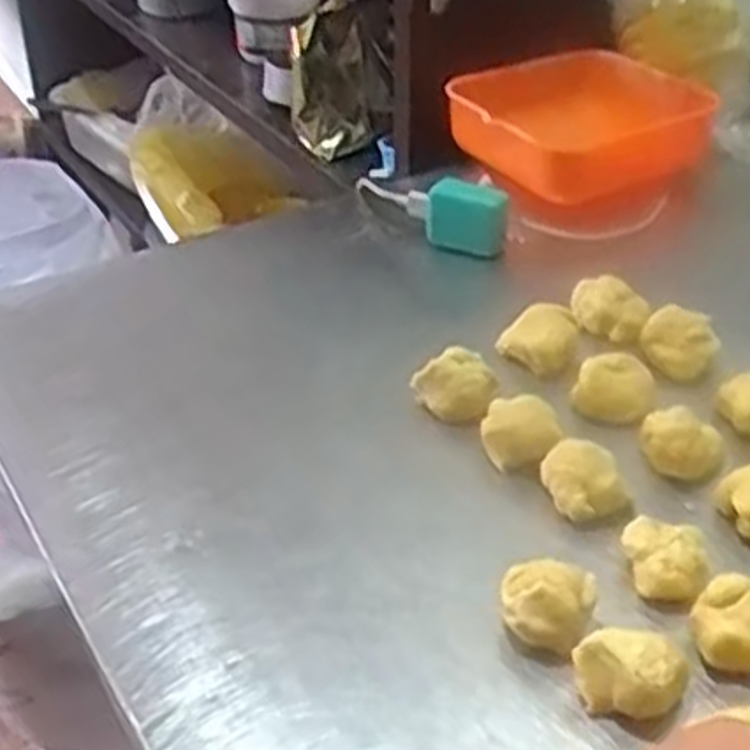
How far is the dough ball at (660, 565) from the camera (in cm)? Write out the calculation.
Opposite edges: (624, 554), (709, 554)
True size: about 3.7 cm
Size in the image = 709 - 624 = 85 px
Focal length: about 1160 px
Distance = focal length * true size / size in the image = 1160 * 3.7 / 85 = 50.5 cm
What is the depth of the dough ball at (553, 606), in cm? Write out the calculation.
Opposite edges: (550, 557), (550, 653)
True size: about 3.9 cm
Size in the image = 653 - 557 = 96 px
Distance = focal length * true size / size in the image = 1160 * 3.9 / 96 = 47.1 cm
